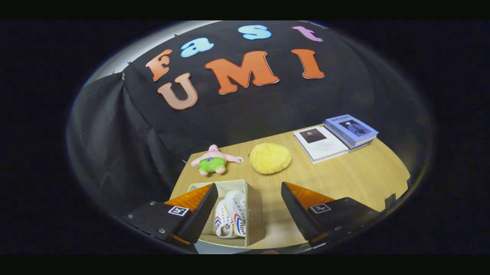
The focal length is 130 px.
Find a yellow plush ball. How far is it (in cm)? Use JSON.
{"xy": [269, 154], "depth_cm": 45.0}
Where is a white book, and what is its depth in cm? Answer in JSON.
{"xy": [320, 143], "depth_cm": 51.8}
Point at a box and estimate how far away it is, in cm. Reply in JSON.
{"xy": [254, 222], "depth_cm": 24.6}
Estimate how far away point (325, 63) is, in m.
0.52
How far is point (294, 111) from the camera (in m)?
0.74
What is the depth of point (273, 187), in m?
0.43
